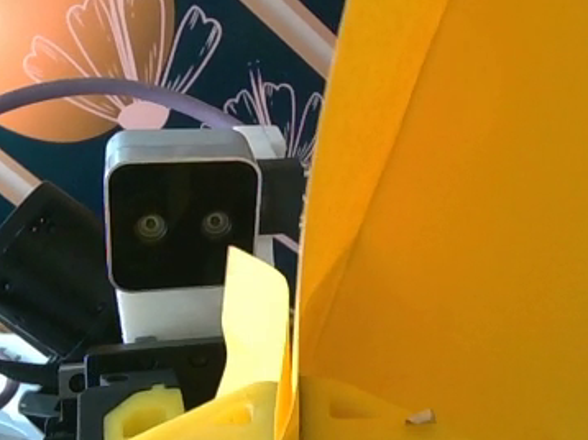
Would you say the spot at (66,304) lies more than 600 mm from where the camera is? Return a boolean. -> false
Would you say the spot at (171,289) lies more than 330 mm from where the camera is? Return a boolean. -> false
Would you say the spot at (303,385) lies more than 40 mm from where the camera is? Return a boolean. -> true
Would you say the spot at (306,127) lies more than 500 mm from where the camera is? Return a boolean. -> true
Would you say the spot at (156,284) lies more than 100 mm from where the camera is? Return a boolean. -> true
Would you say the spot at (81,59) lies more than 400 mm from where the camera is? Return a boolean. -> true
